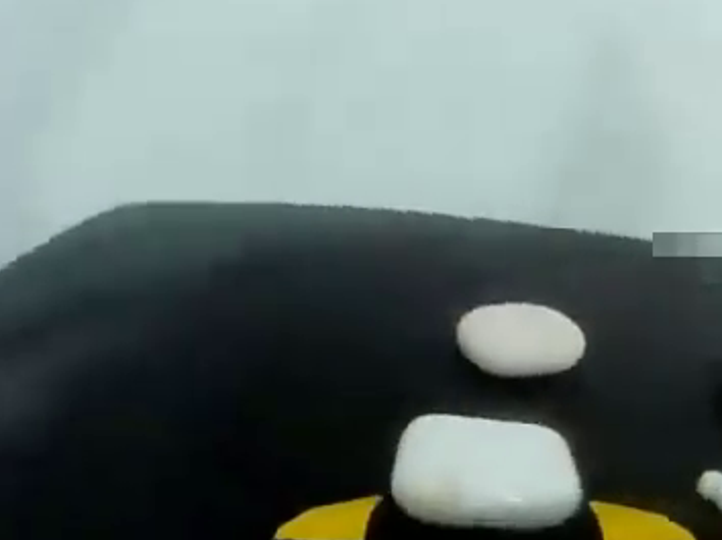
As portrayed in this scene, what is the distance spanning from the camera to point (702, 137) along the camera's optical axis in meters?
0.42

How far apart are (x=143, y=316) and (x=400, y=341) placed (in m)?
0.15

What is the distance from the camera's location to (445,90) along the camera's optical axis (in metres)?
0.46

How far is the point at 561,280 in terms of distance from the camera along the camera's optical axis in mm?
310

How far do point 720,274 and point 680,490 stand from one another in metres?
0.40

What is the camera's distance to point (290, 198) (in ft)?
1.70

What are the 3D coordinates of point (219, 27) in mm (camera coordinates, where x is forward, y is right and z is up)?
(439, -188, 282)

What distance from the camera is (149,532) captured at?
0.338 feet

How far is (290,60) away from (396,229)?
239mm

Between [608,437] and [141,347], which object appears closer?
[608,437]

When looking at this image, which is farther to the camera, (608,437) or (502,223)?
(502,223)

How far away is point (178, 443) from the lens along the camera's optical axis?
0.463 feet

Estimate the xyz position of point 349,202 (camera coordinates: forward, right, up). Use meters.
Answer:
(0.514, -0.015, 0.079)

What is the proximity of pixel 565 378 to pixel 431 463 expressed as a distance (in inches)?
4.14

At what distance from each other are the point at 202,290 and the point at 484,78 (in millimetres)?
372

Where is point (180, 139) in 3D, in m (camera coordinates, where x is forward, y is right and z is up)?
(0.495, -0.235, 0.161)

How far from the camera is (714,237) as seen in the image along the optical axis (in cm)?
47.3

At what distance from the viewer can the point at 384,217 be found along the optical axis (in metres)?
0.46

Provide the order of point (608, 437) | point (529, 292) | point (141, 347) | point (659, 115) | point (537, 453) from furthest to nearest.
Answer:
1. point (659, 115)
2. point (529, 292)
3. point (141, 347)
4. point (608, 437)
5. point (537, 453)

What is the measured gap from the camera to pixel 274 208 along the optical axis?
1.545 feet

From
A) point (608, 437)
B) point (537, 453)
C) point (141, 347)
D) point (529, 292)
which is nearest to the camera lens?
point (537, 453)

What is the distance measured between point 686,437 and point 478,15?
1.509 ft

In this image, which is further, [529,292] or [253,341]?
[529,292]
